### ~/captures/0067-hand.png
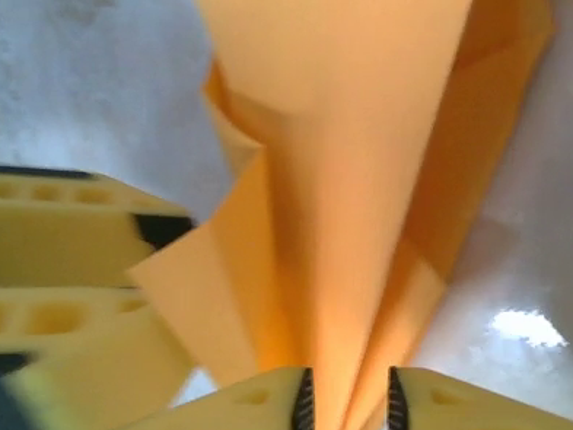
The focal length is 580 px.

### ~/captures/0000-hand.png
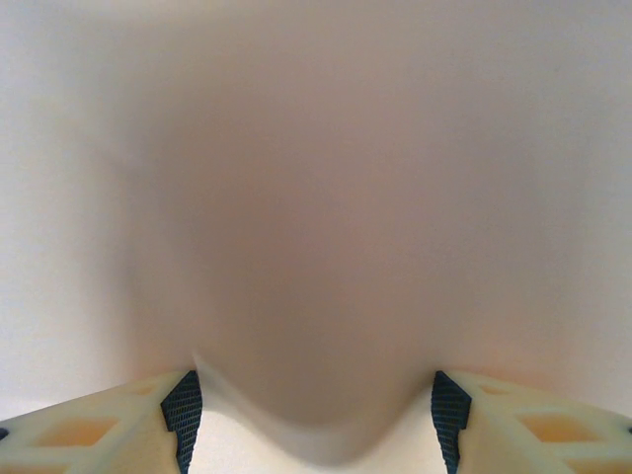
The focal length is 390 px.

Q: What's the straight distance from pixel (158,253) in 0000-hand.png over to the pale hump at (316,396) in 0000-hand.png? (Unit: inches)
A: approx. 1.9 in
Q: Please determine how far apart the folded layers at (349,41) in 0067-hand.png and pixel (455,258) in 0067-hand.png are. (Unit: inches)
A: approx. 1.8 in
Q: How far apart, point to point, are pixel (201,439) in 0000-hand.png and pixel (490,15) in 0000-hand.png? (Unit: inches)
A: approx. 4.4 in
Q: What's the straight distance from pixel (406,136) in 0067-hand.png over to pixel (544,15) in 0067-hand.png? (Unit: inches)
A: approx. 1.2 in
